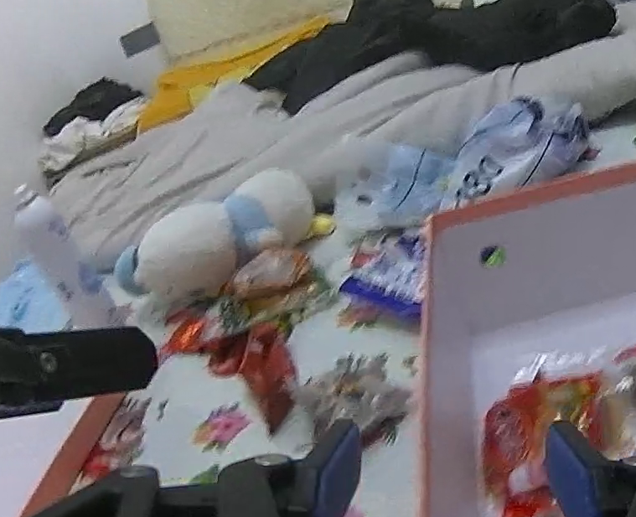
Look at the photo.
Point <446, 193> sits 28.1 in from the camera.
From the lens, point <466, 369> is about 17.2 in away.
The estimated depth of point <131, 498> from the camera is 3.2 in.
Of the two, point <32, 426> and point <98, 105>, the one nearest the camera is point <32, 426>.
Looking through the camera, point <138, 253> is about 28.9 in away.
The distance from the camera to point <493, 8> comes out to 40.2 in.
